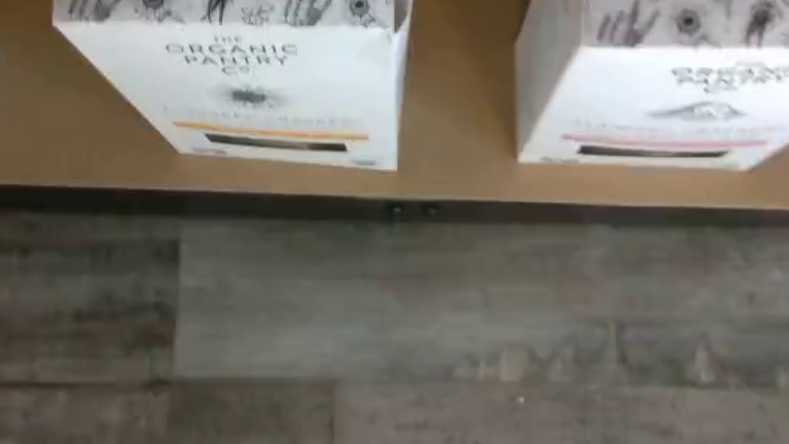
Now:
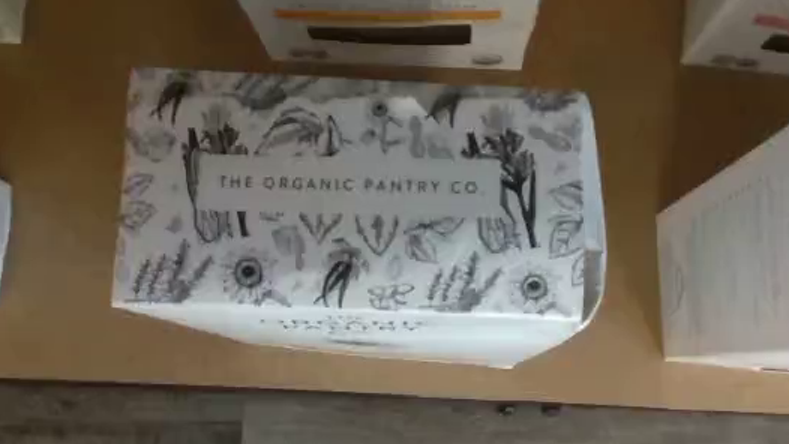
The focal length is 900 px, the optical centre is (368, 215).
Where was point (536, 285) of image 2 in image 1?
[360, 4]
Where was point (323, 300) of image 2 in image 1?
[208, 17]
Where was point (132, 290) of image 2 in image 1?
[68, 12]
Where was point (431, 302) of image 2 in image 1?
[286, 18]
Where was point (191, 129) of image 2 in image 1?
out of view
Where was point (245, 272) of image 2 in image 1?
out of view
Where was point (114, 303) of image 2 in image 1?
[55, 21]
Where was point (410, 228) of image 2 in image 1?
out of view
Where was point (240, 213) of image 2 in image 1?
out of view
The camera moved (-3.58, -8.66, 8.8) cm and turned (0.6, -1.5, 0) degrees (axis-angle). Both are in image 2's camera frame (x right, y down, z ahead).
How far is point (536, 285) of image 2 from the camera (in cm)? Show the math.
Match in image 1: (360, 4)
Lens distortion: small
With the camera's turn undone = (360, 4) rotated by (-0.6, 1.5, 0) degrees = (384, 14)
Shift in y = 14 - 285 = -271 px
Pixels from centre = 14 - 215 = -201 px
Depth = (focal length * move down - pixels from centre * move ahead) / shift = (900 * (-8.66) - (-201) * 8.8) / (-271) = (-7794 - (-1768.8)) / (-271) = -6025.2 / (-271) = 22.2 cm
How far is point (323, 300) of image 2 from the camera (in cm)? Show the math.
Match in image 1: (208, 17)
Lens distortion: small
With the camera's turn undone = (208, 17) rotated by (-0.6, 1.5, 0) degrees = (233, 28)
Shift in y = 28 - 300 = -272 px
Pixels from centre = 28 - 215 = -187 px
Depth = (focal length * move down - pixels from centre * move ahead) / shift = (900 * (-8.66) - (-187) * 8.8) / (-272) = (-7794 - (-1645.6)) / (-272) = -6148.4 / (-272) = 22.6 cm
